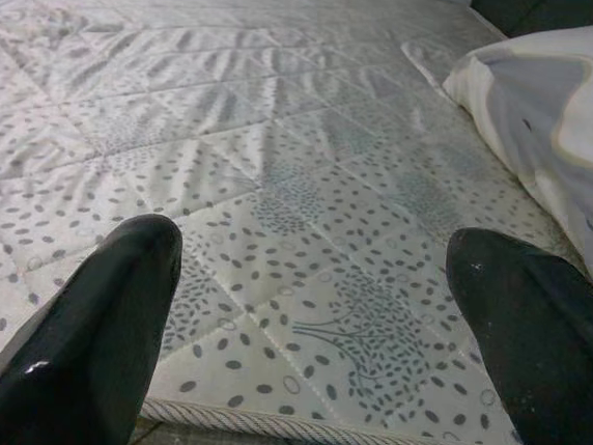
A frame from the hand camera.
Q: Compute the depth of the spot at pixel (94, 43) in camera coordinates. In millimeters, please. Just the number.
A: 527
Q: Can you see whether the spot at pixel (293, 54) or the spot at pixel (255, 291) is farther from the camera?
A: spot at pixel (293, 54)
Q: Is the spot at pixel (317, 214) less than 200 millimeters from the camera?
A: No.
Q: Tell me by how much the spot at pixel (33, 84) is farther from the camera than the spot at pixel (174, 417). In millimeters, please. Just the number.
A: 208
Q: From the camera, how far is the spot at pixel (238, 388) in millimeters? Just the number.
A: 229
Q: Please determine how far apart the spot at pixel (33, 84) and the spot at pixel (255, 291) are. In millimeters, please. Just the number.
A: 336
